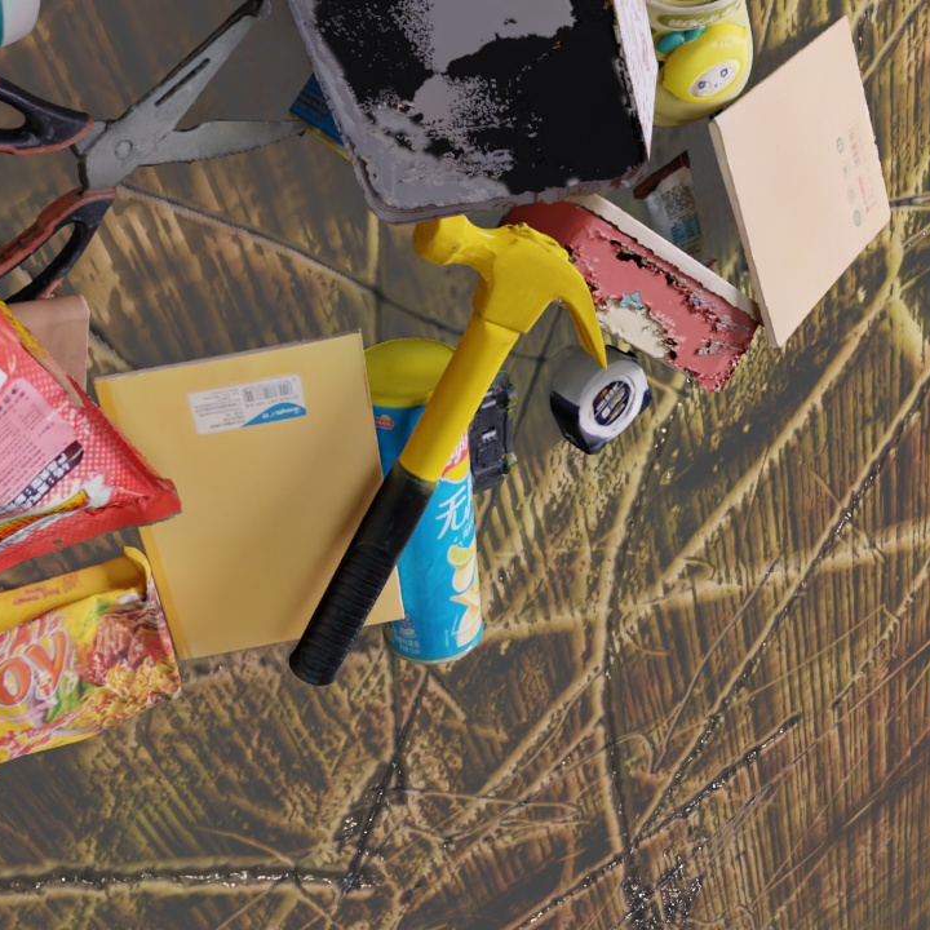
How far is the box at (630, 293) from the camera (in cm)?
73.0
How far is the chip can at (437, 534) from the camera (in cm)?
74.7
